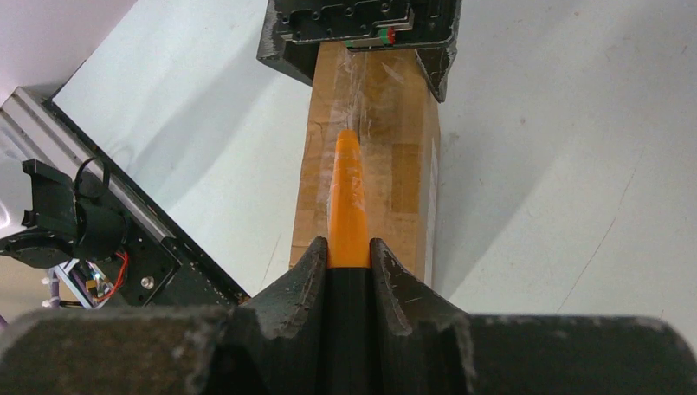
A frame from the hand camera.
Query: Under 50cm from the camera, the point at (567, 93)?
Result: Yep
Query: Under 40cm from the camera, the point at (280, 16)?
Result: Yep
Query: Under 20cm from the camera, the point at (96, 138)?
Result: Nope
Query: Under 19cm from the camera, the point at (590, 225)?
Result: Nope
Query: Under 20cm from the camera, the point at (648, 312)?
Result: Nope
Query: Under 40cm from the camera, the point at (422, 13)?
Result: Yep
